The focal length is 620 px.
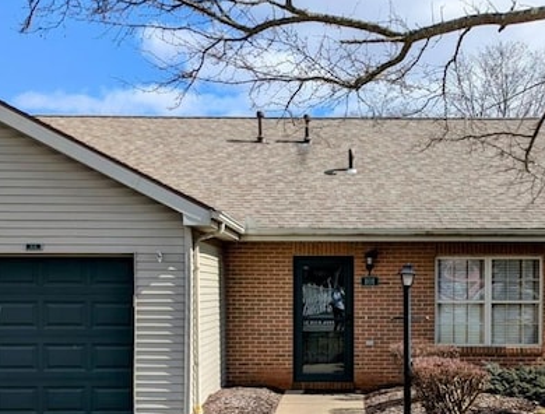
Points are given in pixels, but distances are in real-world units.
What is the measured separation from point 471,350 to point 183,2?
7.82 meters

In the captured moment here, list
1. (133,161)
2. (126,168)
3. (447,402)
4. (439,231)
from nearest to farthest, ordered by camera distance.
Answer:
(447,402), (126,168), (439,231), (133,161)

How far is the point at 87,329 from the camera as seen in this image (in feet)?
28.4

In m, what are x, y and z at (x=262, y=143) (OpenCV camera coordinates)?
(-0.22, -1.41, 14.08)

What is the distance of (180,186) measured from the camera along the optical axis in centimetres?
1206

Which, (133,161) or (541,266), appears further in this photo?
(133,161)

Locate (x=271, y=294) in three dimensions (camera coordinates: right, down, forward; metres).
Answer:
(-0.01, 1.52, 10.75)

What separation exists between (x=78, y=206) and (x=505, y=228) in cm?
676

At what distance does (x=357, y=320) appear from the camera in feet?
35.0

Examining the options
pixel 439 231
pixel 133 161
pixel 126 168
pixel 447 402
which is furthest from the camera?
pixel 133 161

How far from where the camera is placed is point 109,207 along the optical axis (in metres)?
8.58

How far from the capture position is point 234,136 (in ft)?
47.6

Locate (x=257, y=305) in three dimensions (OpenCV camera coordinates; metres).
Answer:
(-0.25, 1.72, 10.78)

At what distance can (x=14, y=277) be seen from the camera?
8760mm

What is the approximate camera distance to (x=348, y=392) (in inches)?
412

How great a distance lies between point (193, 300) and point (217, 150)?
5.87m

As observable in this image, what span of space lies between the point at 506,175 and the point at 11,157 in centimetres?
902

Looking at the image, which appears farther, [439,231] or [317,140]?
[317,140]

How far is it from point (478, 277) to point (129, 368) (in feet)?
19.9

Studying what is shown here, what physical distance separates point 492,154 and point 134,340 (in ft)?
29.2

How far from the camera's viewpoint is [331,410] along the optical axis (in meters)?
8.98

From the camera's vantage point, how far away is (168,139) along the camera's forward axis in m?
14.4
